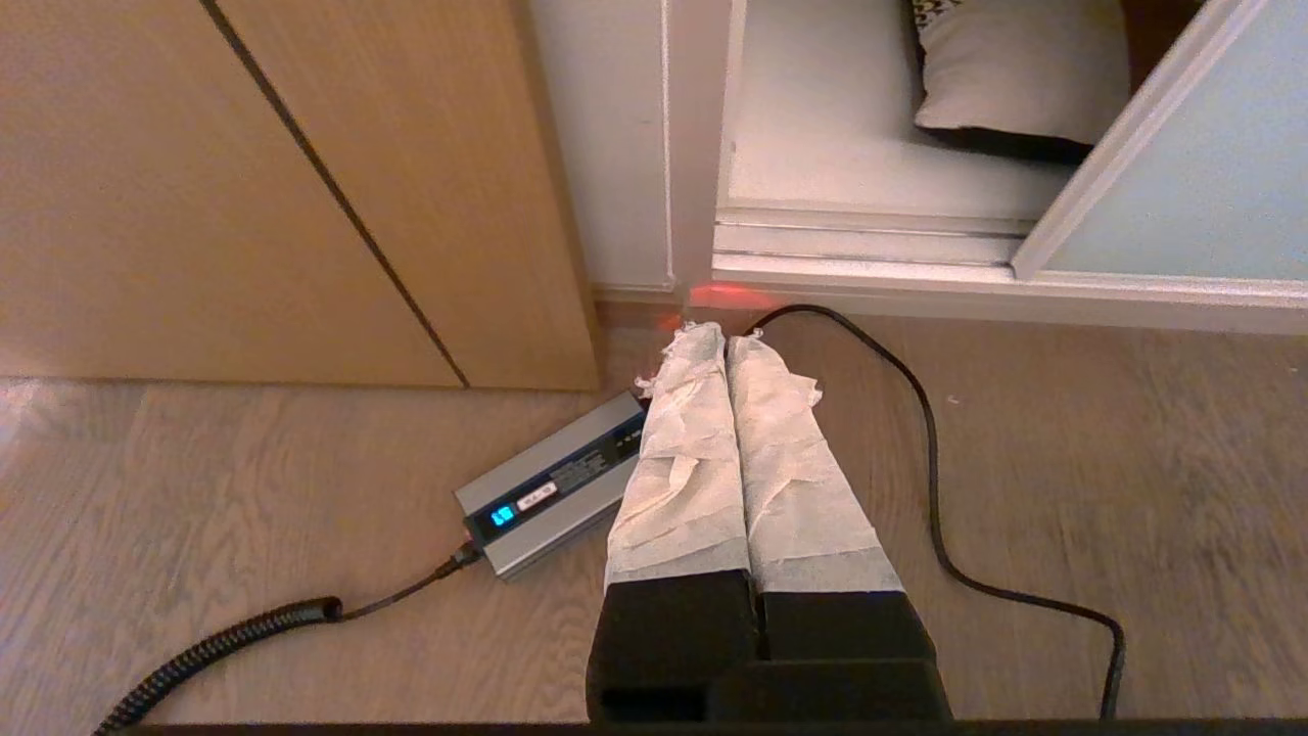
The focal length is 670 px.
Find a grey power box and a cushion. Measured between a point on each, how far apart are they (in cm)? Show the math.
Grey power box: pixel (552, 492), depth ~ 69.5 cm
Cushion: pixel (1024, 57), depth ~ 74.3 cm
Gap in the image plane ~ 71.1 cm
Depth gap = 74.3 - 69.5 = 4.8 cm
Total distance = sqrt(gap in the image plane**2 + depth gap**2) = sqrt(71.1**2 + 4.8**2) = 71.3 cm
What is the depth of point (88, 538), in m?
0.74
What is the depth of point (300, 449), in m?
0.77
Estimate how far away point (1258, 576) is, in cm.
69.3
